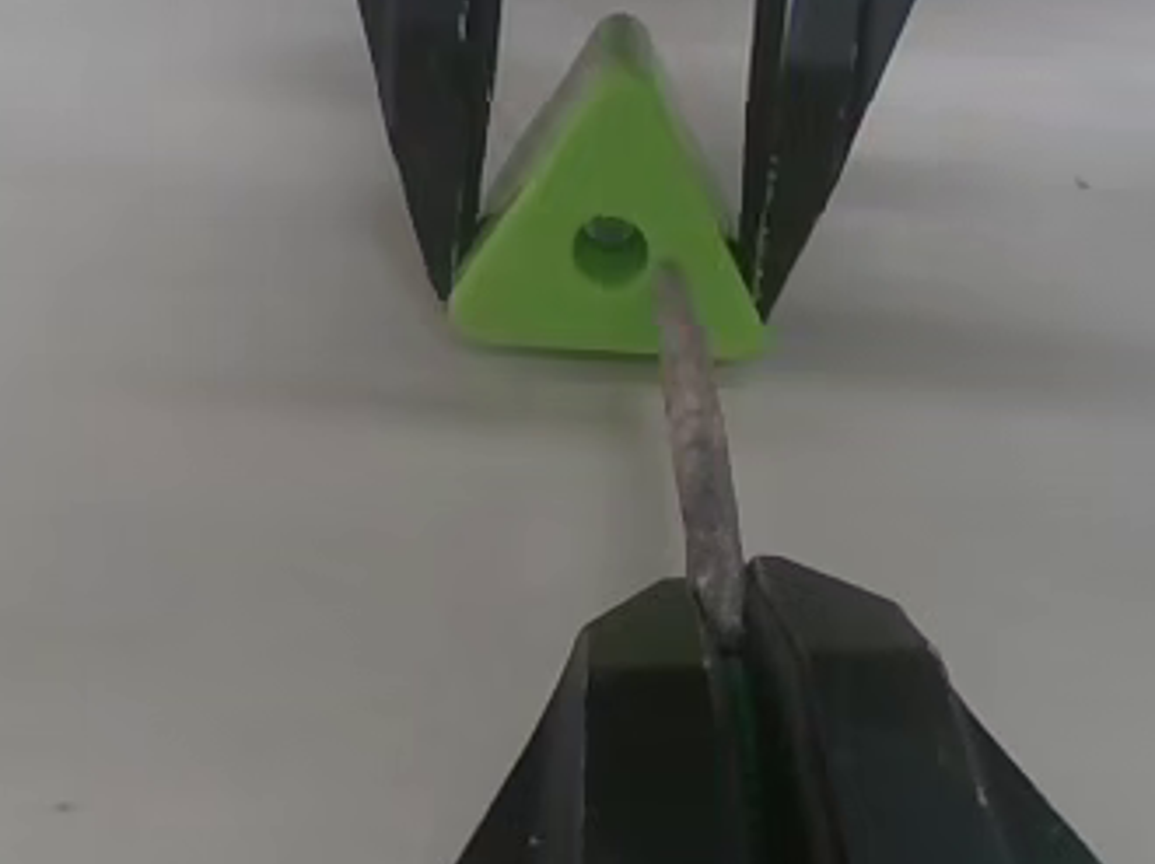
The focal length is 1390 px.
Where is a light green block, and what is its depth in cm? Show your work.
Location: (607, 194)
Opposite edges: (606, 350), (618, 18)
Apparent span = √((618 − 606)² + (350 − 18)²) = 332 px
Physical span ≈ 3.4 cm
Depth = focal length × physical span / apparent span = 1390 × 3.4 / 332 = 14.2 cm
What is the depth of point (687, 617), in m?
0.086
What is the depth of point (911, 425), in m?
0.144
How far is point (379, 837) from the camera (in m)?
0.101
